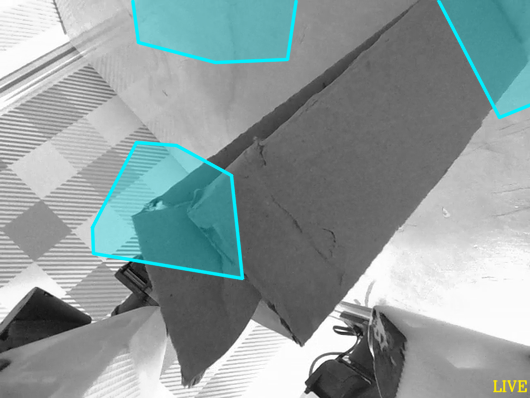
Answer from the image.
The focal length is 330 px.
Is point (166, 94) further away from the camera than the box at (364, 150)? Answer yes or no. yes
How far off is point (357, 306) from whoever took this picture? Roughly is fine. 53 centimetres
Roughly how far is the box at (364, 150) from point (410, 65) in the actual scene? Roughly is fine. 4 centimetres
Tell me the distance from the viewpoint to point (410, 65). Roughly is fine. 12 centimetres
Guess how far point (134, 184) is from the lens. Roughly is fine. 72 centimetres
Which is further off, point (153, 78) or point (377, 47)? point (153, 78)
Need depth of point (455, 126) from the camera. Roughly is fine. 12 centimetres
